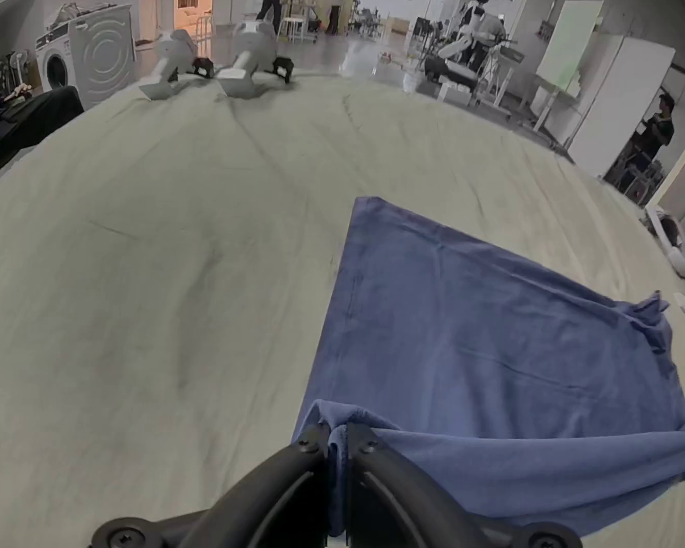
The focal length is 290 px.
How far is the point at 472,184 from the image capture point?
43.1cm

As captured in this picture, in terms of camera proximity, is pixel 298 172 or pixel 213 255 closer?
pixel 213 255

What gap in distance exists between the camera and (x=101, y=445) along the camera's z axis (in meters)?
0.13

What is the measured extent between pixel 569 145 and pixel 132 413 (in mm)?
4109

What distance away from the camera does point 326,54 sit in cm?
353.0

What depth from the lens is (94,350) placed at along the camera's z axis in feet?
0.57

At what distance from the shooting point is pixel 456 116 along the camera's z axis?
27.09 inches

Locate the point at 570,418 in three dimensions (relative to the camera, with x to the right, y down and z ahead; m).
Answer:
(0.223, 0.133, 0.202)

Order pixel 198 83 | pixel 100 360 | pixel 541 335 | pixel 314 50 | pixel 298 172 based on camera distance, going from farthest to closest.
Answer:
pixel 314 50
pixel 198 83
pixel 298 172
pixel 541 335
pixel 100 360

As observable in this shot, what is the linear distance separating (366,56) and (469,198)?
4661 millimetres

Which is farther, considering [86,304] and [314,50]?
[314,50]

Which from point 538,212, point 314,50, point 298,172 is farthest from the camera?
point 314,50

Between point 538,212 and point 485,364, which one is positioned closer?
point 485,364

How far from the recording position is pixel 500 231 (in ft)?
1.18

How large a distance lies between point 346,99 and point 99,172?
519mm

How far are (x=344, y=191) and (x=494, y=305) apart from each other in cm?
21.3

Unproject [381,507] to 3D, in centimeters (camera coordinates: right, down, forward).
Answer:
(1.1, 6.3, 6.2)

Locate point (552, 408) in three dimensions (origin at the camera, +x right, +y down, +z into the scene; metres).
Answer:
(0.197, 0.120, 0.207)

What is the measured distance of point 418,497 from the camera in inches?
2.22

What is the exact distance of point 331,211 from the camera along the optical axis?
0.32 meters

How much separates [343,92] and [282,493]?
2.535 feet

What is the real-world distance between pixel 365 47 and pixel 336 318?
576.4 centimetres

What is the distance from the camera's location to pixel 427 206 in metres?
0.36
